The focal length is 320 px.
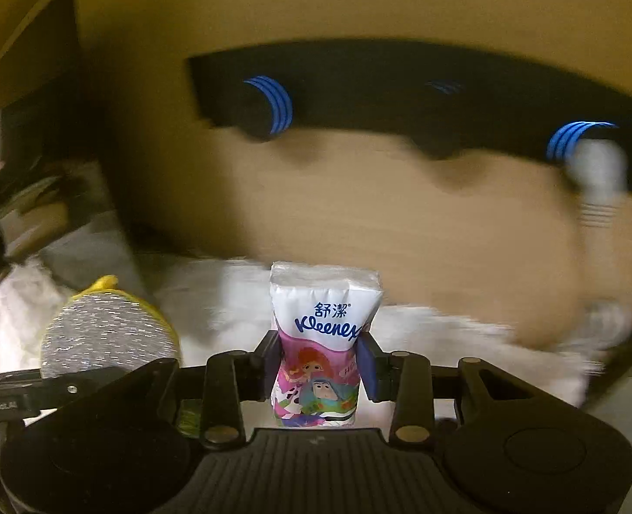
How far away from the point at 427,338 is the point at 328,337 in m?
0.282

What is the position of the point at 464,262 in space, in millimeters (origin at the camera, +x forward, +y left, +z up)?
(320, -157, -5)

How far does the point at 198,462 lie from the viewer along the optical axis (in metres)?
0.049

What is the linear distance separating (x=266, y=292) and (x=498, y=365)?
0.293 m

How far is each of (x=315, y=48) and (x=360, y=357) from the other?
0.812ft

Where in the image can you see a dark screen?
[39,112]

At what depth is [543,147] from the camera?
0.212 metres

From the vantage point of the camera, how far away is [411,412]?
63mm

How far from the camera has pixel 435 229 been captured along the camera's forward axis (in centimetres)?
31.1

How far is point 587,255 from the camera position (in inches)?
9.80

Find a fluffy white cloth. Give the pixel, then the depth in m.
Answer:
[466,343], 0.348 m

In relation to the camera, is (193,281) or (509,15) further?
(193,281)

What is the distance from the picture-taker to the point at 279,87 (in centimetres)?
26.3

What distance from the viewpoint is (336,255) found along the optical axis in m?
0.377

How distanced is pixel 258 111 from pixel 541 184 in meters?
0.266

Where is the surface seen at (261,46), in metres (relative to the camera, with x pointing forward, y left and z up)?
(0.251, 0.051, 0.192)

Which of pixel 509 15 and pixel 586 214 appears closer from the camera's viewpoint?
pixel 509 15

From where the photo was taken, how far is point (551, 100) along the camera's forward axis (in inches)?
7.25

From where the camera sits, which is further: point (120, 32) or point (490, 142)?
point (120, 32)
